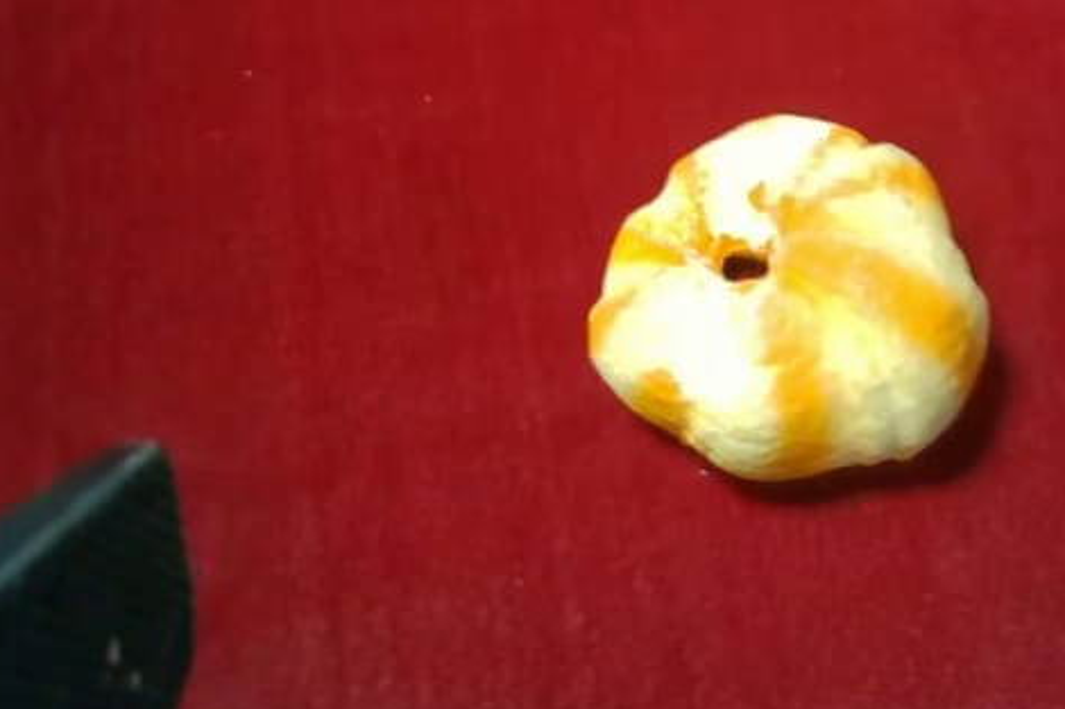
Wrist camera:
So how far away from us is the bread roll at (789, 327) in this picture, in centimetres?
34.5
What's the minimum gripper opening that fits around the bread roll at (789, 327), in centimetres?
10.9
